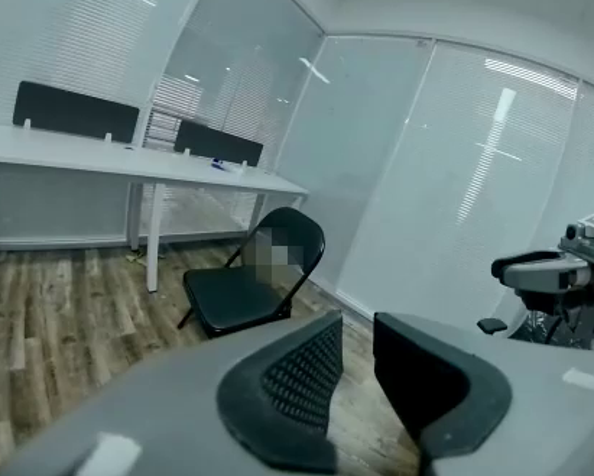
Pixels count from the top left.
Q1. I'm checking: pixel (476, 249) further than 77 centimetres from the camera?
A1. Yes

Q2. I'd like to know the distance between pixel (243, 129) and pixel (460, 145). Measure in cm. Answer in a sentence.
A2. From pixel (243, 129) to pixel (460, 145) it is 178.4 centimetres.

Q3. distance camera pixel (291, 151)
Measure in cm. Answer in a sentence.
A3. The camera is separated from pixel (291, 151) by 210.5 centimetres.

Q4. What's the depth of pixel (187, 303) in this frame? Measure in cm. Answer in a sentence.
A4. As far as I can tell, pixel (187, 303) is 136.5 centimetres from the camera.

Q5. What depth would a depth sensor at the camera report for pixel (460, 145)? Measure in cm. Answer in a sentence.
A5. In this image, the depth of pixel (460, 145) is roughly 112.0 centimetres.

